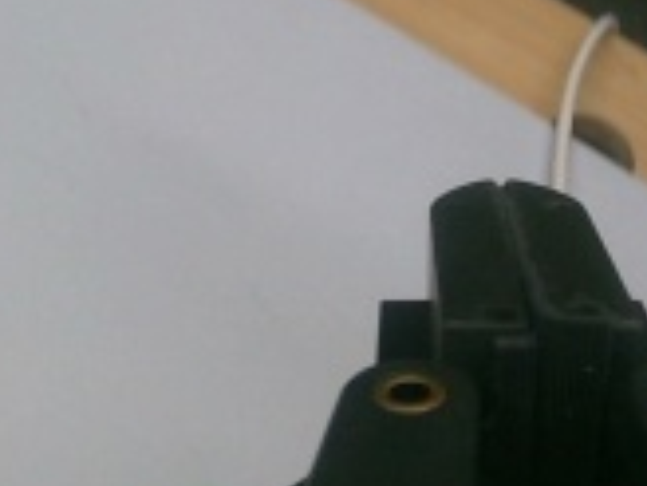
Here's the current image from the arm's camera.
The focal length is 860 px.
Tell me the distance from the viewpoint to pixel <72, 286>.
about 0.351 m
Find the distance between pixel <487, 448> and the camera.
about 0.075 m
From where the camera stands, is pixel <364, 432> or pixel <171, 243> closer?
pixel <364, 432>
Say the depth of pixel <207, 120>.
about 0.396 m
